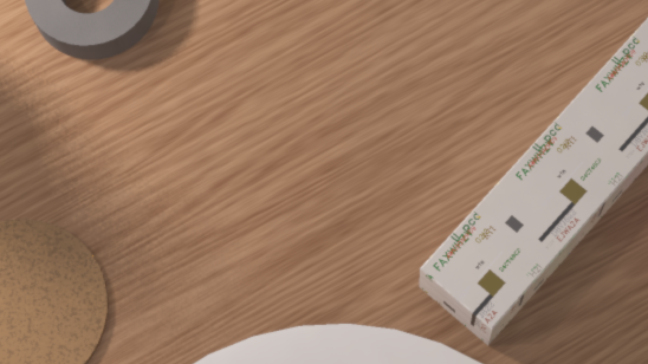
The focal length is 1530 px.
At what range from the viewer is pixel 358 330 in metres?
0.741

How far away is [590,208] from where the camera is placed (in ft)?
2.398

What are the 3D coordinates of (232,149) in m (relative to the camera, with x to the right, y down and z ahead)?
(-0.047, -0.017, 0.789)

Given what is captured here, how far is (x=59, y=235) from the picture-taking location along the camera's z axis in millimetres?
775

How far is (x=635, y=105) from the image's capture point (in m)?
0.746

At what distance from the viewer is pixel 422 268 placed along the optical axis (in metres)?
0.726

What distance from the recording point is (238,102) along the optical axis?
797mm

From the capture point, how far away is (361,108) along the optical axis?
0.793 metres

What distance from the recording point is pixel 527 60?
0.796m

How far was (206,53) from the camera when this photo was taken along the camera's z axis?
0.807 m
